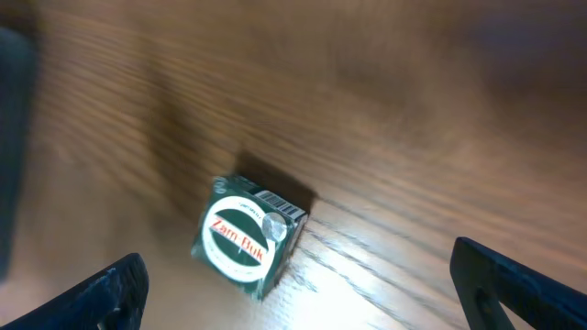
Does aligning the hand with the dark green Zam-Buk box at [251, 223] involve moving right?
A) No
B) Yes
A
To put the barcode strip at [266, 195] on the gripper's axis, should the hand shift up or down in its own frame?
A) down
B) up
A
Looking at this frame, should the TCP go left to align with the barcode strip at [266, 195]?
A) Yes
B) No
A
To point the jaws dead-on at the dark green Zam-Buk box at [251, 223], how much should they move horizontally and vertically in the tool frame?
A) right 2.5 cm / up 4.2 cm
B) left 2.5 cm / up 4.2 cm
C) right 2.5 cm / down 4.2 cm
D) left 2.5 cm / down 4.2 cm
D
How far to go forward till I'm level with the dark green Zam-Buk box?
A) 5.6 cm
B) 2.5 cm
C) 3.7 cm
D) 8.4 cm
D
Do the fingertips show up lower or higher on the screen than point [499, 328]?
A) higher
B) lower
A
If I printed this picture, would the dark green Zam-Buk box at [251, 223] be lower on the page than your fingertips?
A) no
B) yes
A
